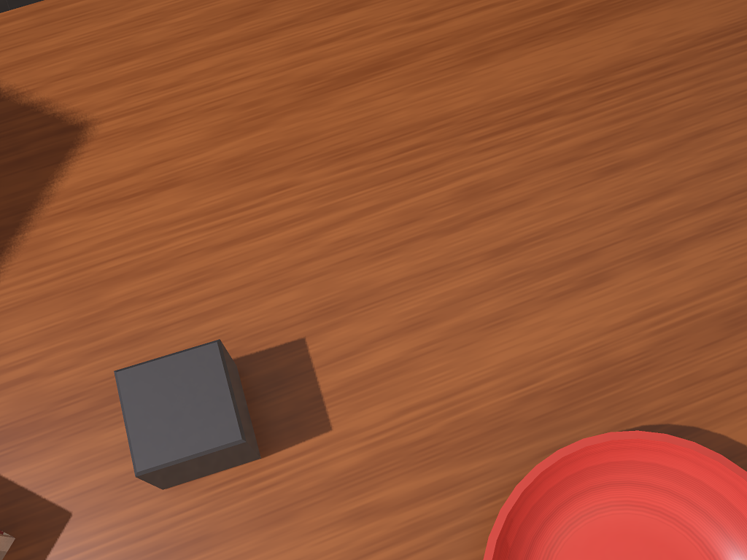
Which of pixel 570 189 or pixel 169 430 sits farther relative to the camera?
pixel 570 189

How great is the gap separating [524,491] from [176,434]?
0.415 feet

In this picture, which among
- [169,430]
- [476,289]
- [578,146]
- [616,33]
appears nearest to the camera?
[169,430]

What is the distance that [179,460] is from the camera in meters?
0.274

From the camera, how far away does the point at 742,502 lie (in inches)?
11.34

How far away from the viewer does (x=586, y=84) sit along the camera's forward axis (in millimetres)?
379

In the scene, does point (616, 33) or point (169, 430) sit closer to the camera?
point (169, 430)

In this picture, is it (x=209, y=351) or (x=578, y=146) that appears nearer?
(x=209, y=351)

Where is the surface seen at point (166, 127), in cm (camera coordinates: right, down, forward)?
(-9.8, -7.2, 37.0)

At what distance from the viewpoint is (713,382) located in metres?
0.324

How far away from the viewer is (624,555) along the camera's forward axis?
0.295 meters

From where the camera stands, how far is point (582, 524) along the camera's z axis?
0.299 m

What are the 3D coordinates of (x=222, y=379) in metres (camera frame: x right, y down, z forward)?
(-0.055, 0.036, 0.284)

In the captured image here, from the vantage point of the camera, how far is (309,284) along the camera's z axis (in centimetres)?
34.1

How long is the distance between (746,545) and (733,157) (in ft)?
0.572

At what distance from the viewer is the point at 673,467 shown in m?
0.295

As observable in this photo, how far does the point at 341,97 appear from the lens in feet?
1.235

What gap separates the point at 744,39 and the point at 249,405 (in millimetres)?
298

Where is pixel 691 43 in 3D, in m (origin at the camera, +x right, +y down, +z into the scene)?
(0.158, -0.117, 0.387)

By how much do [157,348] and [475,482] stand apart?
0.143 metres

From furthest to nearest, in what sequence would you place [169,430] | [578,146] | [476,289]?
1. [578,146]
2. [476,289]
3. [169,430]

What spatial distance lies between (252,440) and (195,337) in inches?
2.23

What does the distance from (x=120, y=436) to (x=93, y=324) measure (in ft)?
0.168
